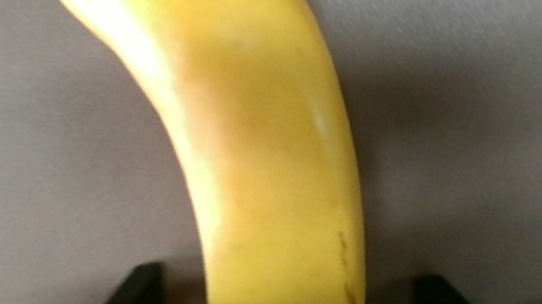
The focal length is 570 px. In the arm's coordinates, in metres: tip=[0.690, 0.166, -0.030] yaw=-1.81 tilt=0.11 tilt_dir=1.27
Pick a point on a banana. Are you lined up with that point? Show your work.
Banana: at (254, 149)
Going straight down, the gripper lands at: (295, 283)
Offset right in the picture ≈ 0.002 m
Offset up in the picture ≈ 0.051 m
Picture right, in the arm's axes = (cos(yaw), sin(yaw)) = (cos(-1.81), sin(-1.81)) = (-0.237, -0.972)
Picture up, in the arm's axes = (-sin(yaw), cos(yaw)) = (0.972, -0.237)
Move = offset right × picture right + offset up × picture up = 0.002 × (-0.237, -0.972) + 0.051 × (0.972, -0.237) = (0.049, -0.014) m
Goal = tip + move = (0.690, 0.166) + (0.049, -0.014) = (0.739, 0.152) m
Length of the move = √(0.049² + (-0.014)²) = 0.051 m
Lined up (within 0.02 m)? 0.051 ≥ 0.02, so no
